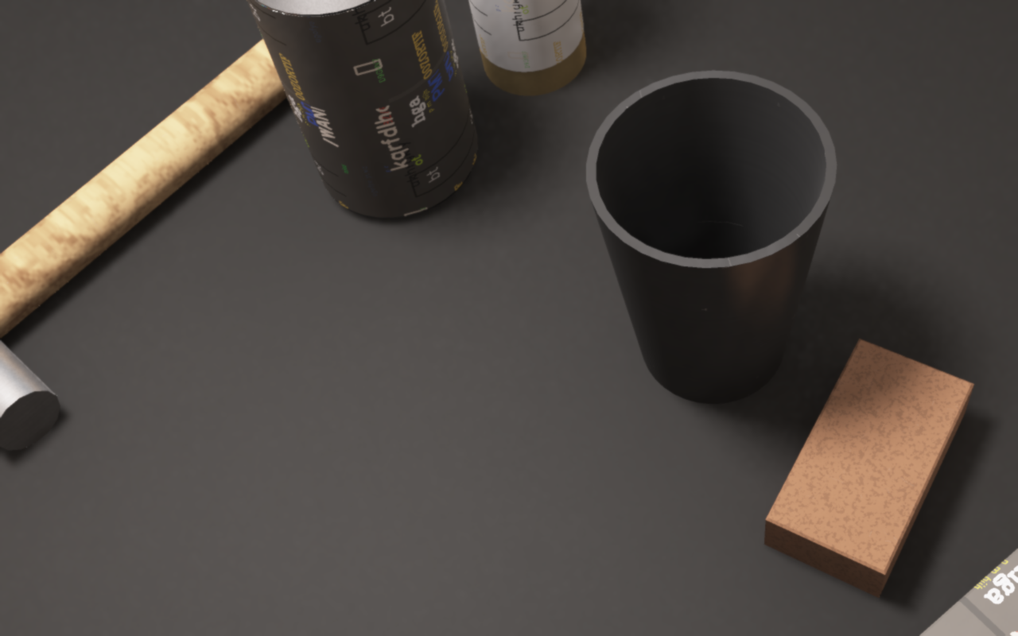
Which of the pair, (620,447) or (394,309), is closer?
(620,447)

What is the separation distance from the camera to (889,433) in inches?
17.29

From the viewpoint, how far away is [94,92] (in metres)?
0.600

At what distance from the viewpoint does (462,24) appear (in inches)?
23.29

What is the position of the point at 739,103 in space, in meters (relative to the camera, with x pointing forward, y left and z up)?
(0.427, -0.073, 0.068)

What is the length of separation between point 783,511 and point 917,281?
0.379 ft

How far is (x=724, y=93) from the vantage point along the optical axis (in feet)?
1.396

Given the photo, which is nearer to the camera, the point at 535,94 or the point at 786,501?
the point at 786,501

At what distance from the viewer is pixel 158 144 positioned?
544 millimetres

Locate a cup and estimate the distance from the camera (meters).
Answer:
(712, 202), 0.466 meters

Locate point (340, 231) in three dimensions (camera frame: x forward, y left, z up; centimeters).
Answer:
(54.1, 6.7, 3.5)

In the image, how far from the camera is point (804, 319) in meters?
0.491

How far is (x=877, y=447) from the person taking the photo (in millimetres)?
437

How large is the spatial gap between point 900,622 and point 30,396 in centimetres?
31.2

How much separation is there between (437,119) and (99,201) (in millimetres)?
142

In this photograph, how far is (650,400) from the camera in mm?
482

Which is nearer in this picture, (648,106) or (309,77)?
(648,106)
